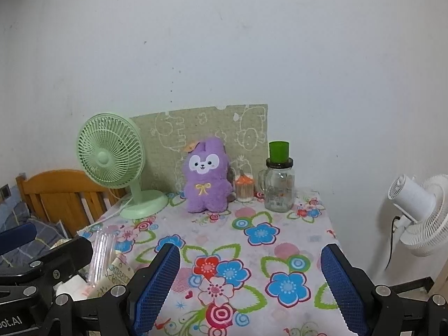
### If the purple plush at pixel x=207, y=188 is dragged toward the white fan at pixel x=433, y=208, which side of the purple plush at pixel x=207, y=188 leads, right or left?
right

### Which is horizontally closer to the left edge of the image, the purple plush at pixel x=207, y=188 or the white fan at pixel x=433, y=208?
the purple plush

